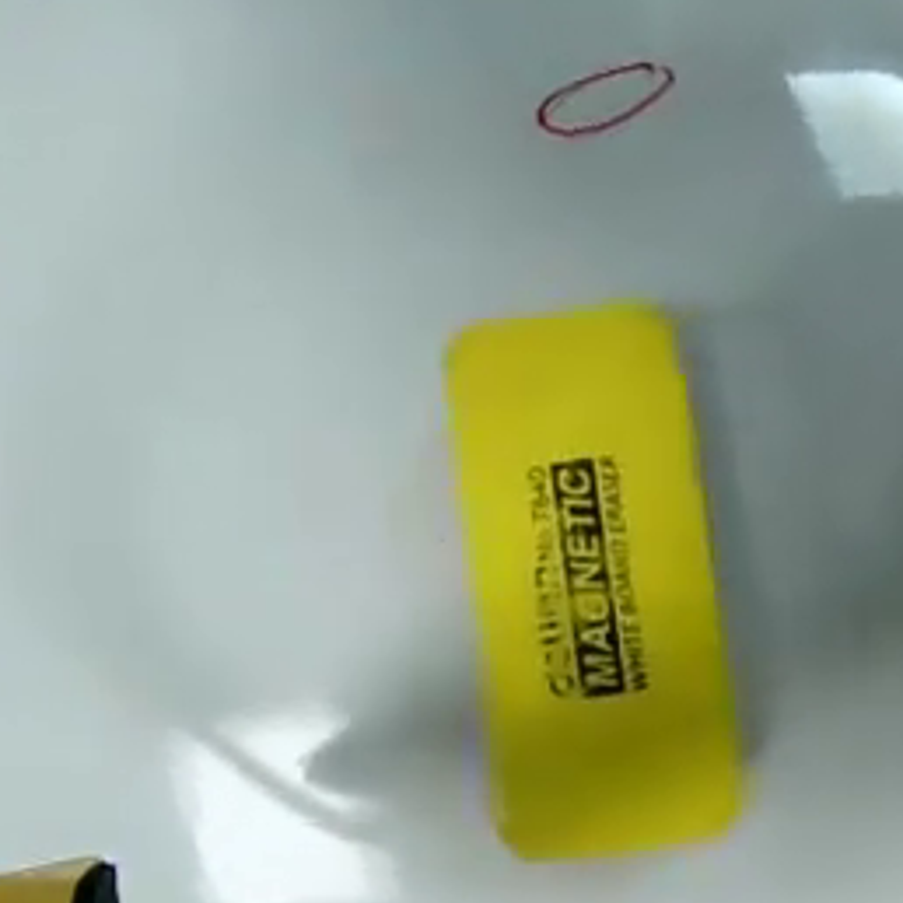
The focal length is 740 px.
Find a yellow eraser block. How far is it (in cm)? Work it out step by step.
Location: (614, 754)
Opposite edges: (550, 317), (627, 851)
Size in pixels = √((627 − 550)² + (851 − 317)²) = 540 px
Actual size ≈ 11.0 cm
Depth = focal length × actual size / size in pixels = 740 × 11.0 / 540 = 15.1 cm
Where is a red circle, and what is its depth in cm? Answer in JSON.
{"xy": [663, 71], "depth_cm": 18.0}
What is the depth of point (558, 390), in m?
0.15
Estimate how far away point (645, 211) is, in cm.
17.6
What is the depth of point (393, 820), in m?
0.17
